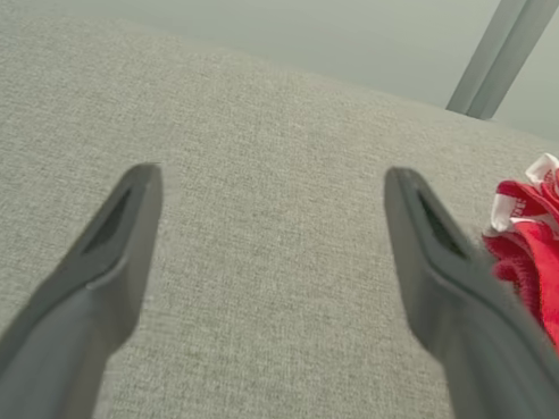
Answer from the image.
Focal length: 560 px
- Work out how far the point at x=17, y=195 is from the camera's viewpoint.
- 243 mm
- If I'm looking through this camera, how far away is the point at x=173, y=212?
- 263 mm
- Tell me the distance from the viewpoint to the point at x=43, y=352.
- 68 mm
- Report the depth value at the point at x=43, y=209.
- 242 mm
- Tell me the distance from the viewpoint to the point at x=364, y=328.
- 244 mm
- Identify the one closer to the camera: the point at x=506, y=198 or the point at x=167, y=73.
- the point at x=506, y=198
- need distance the point at x=43, y=352 to the point at x=364, y=328
- 191 mm
